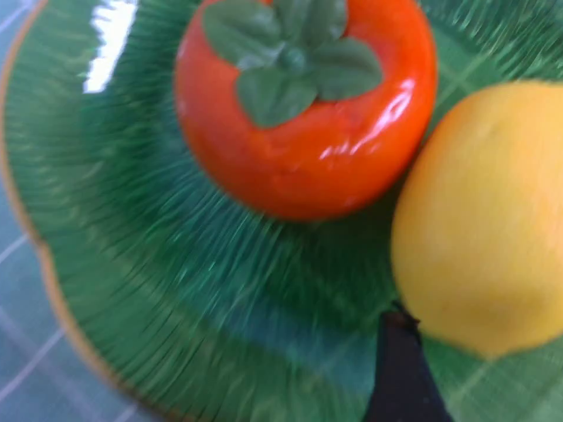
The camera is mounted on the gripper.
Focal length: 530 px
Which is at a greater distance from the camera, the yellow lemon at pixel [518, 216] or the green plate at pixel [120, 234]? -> That's the green plate.
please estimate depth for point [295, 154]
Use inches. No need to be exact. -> I'd estimate 6 in.
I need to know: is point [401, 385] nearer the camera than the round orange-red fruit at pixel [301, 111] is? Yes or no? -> Yes
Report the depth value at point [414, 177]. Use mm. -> The depth is 152 mm.
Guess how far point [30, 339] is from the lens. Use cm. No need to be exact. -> Around 21 cm.
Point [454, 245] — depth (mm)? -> Its depth is about 133 mm.
